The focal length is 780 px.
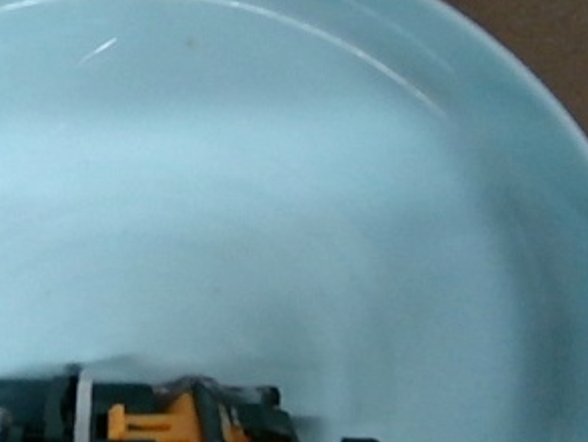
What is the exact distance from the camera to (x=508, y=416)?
0.159 m

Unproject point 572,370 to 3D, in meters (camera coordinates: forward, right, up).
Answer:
(0.154, 0.050, -0.027)

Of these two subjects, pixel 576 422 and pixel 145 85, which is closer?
pixel 145 85

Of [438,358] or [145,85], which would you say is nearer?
[145,85]

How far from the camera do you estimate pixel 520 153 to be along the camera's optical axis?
13.9 centimetres

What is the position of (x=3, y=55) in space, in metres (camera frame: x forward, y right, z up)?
(0.127, -0.050, 0.028)

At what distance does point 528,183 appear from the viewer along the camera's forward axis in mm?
142

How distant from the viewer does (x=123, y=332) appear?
0.146 m

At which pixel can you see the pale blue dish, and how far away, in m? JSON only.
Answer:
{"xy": [117, 157], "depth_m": 0.136}

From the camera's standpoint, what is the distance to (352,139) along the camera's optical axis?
0.141 meters

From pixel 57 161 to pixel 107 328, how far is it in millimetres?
34

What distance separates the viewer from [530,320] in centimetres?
15.4

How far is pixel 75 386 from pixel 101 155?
4.3cm

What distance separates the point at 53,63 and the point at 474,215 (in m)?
0.080

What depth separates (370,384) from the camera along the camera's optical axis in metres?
0.156

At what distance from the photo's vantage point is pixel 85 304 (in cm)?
14.3

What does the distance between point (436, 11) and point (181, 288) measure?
0.216ft
